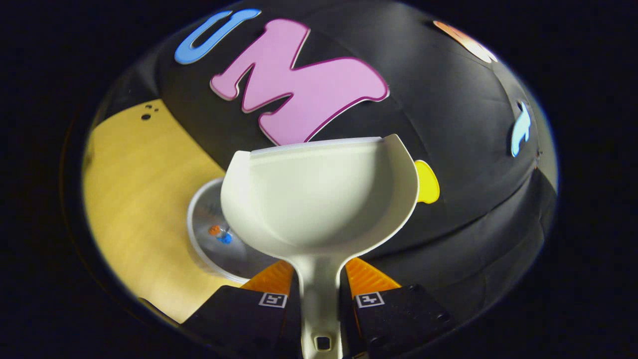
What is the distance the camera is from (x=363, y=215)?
0.502 feet

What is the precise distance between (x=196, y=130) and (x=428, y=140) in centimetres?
75.6

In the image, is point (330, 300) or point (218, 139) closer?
point (330, 300)

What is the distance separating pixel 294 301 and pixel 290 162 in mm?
153

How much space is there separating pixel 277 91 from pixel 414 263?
2.552 feet

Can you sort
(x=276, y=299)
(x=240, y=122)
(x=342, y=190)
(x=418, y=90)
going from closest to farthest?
1. (x=276, y=299)
2. (x=342, y=190)
3. (x=418, y=90)
4. (x=240, y=122)

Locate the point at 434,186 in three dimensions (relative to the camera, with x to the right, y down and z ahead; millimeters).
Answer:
(365, 10, 412)

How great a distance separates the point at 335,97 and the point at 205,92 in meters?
0.409

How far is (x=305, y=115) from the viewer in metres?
0.369

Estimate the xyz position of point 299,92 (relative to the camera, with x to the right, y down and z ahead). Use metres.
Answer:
(-0.051, -0.251, 0.330)

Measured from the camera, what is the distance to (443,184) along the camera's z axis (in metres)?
0.419

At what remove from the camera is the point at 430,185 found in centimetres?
41.3

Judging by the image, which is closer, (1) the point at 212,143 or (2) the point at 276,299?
(2) the point at 276,299

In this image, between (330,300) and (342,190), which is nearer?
(330,300)

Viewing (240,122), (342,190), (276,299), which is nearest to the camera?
(276,299)

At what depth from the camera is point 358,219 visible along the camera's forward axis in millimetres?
152

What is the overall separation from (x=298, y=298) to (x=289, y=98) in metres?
0.420

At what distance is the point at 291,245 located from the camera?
0.477ft

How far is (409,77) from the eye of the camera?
0.259 metres

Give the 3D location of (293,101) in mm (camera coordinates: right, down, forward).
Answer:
(-67, -231, 347)

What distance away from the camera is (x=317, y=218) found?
0.514 feet

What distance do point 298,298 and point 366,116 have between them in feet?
1.341

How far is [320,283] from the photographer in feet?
0.300
